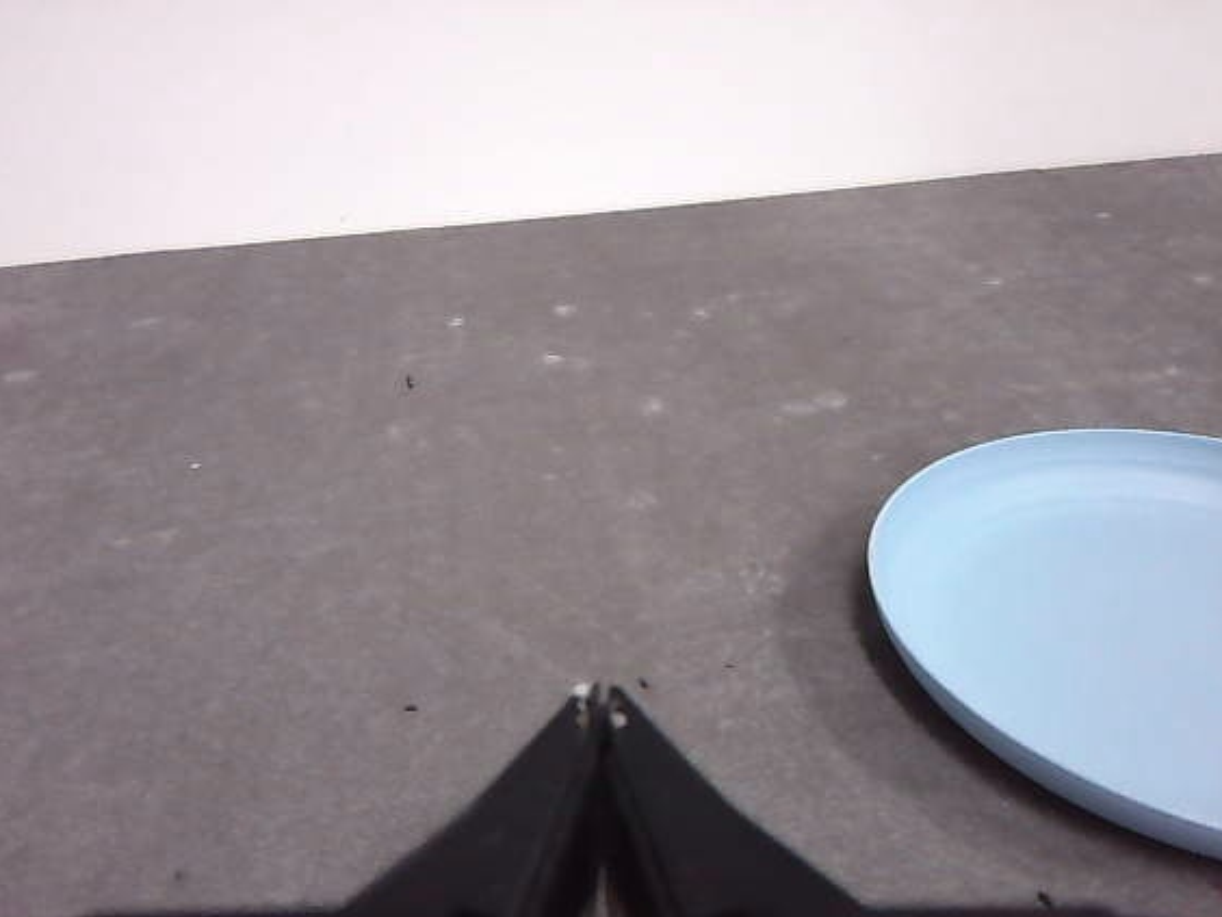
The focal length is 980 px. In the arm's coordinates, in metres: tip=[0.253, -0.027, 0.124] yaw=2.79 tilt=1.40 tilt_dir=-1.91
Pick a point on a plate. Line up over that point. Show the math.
Plate: at (1103, 616)
Going straight down, the gripper lands: below the image
Offset right in the image ≈ 0.159 m
Offset up in the image ≈ 0.161 m
Image right, in the arm's axes = (cos(yaw), sin(yaw)) = (cos(2.79), sin(2.79)) = (-0.939, 0.344)
Image up, in the arm's axes = (-sin(yaw), cos(yaw)) = (-0.344, -0.939)
Move = offset right × image right + offset up × image up = 0.159 × (-0.939, 0.344) + 0.161 × (-0.344, -0.939) = (-0.205, -0.096) m
Target = tip + move = (0.253, -0.027) + (-0.205, -0.096) = (0.048, -0.123) m
Distance to move = √((-0.205)² + (-0.096)²) = 0.226 m
Lined up to begin with (within 0.02 m)? 0.226 ≥ 0.02, so no
